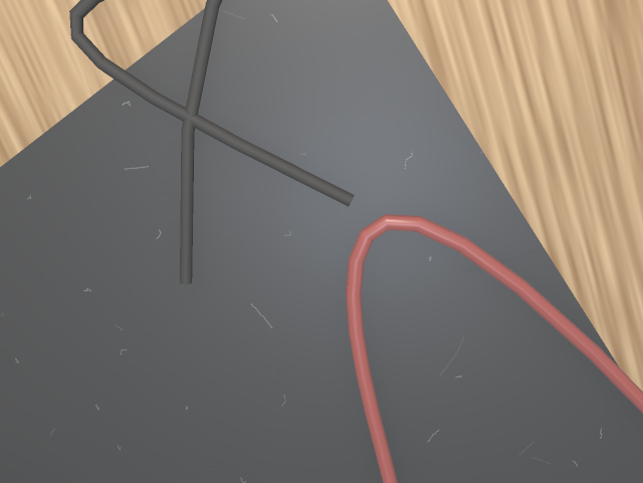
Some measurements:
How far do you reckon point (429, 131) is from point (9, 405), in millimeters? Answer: About 192 mm, straight-line.
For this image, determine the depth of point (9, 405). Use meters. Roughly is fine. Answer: Roughly 0.25 m.
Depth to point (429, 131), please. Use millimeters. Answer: Maybe 212 mm.
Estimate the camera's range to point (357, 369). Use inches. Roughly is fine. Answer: The depth is 9 in.
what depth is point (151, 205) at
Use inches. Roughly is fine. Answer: It's roughly 9 in from the lens.
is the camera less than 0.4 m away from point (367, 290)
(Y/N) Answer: Y
